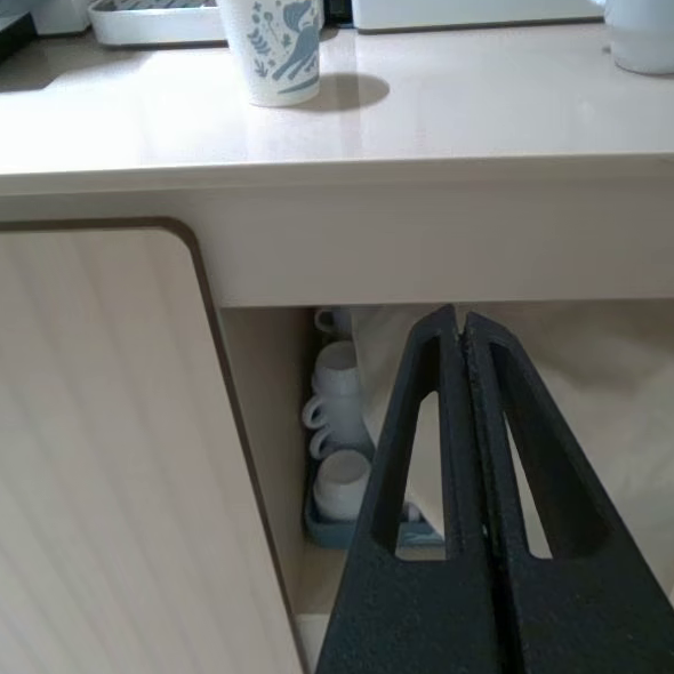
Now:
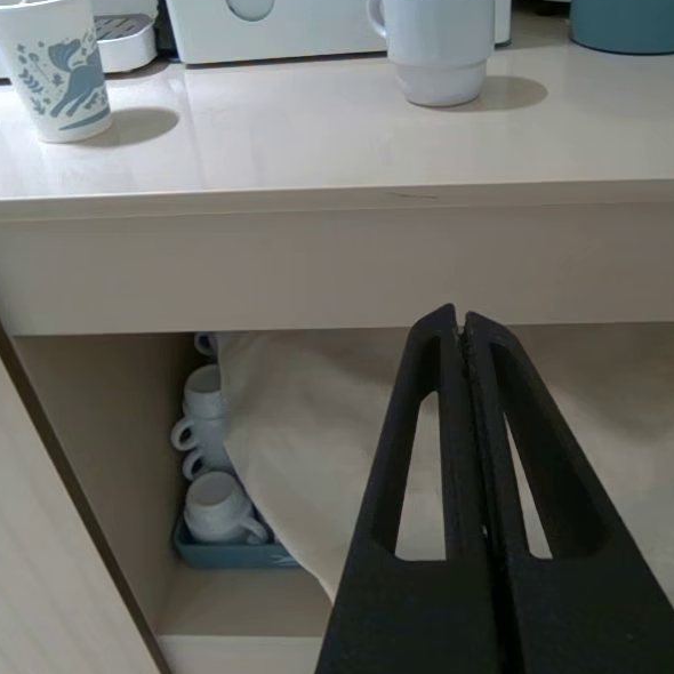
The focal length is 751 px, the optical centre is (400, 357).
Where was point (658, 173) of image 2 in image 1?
out of view
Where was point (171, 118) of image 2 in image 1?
[380, 83]
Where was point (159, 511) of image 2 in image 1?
[294, 490]
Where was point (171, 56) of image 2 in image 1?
[342, 21]
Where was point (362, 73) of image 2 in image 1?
[562, 40]
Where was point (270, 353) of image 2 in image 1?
[409, 329]
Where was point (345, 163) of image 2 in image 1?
[594, 129]
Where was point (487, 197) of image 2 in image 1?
out of view
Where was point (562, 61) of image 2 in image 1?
out of view
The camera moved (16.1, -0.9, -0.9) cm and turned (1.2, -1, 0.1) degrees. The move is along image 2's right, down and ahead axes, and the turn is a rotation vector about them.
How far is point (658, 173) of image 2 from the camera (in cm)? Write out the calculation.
Match in image 1: out of view, so can't triangulate
Depth ≈ 43.7 cm
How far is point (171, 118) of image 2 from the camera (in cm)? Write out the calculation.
Match in image 1: (380, 83)
Lens distortion: small
Without the rotation = (380, 83) rotated by (-1.2, 1, -0.1) degrees = (393, 101)
Shift in x = 393 - 171 = 222 px
Pixels from centre = 393 - 400 = -7 px
Depth = (focal length * move right - pixels from centre * move ahead) / shift = (751 * 16.1 - (-7) * (-0.9)) / 222 = (12091.1 - 6.3) / 222 = 12084.8 / 222 = 54.4 cm
